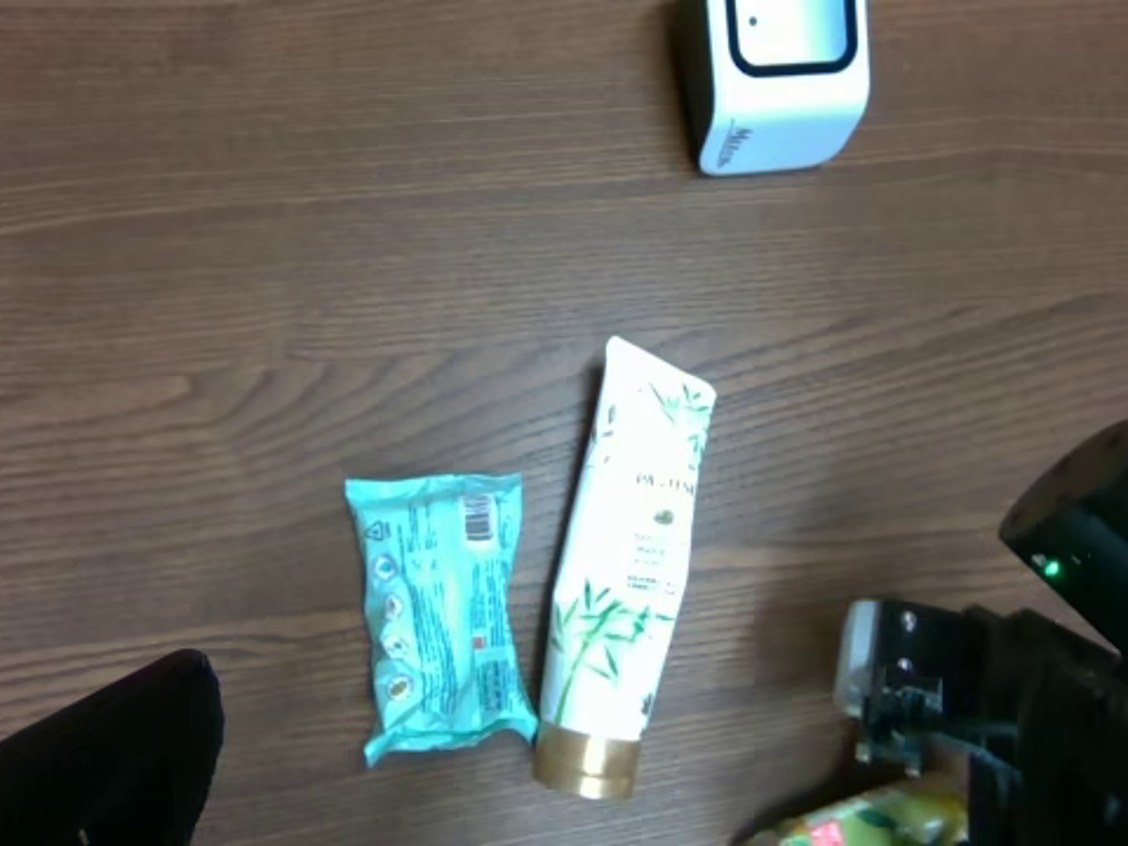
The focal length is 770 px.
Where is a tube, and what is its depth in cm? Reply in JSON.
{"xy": [621, 572], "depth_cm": 36.1}
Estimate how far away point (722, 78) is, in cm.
38.7
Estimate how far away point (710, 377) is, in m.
0.425
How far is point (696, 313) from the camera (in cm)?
43.0
